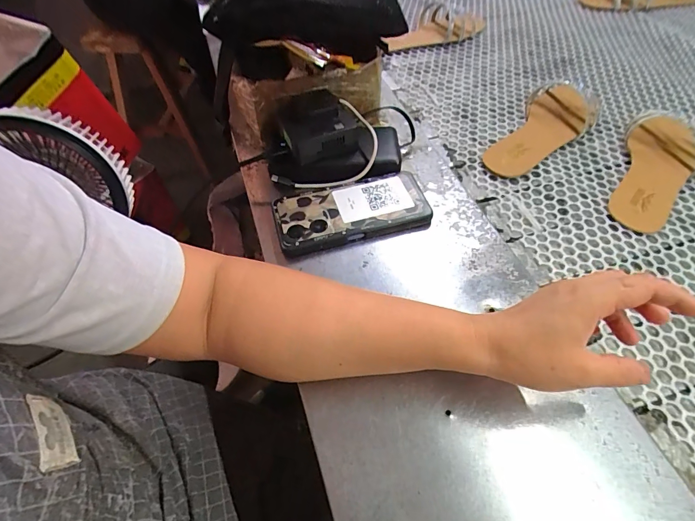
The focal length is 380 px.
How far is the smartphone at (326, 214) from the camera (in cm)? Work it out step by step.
Edges: (276, 230), (424, 195)
True size across the line of sight ≈ 16.3 cm
Size in pixels = √((424 − 276)² + (230 − 195)²) = 152 px
Distance = focal length × true size / size in pixels = 380 × 16.3 / 152 = 40.8 cm
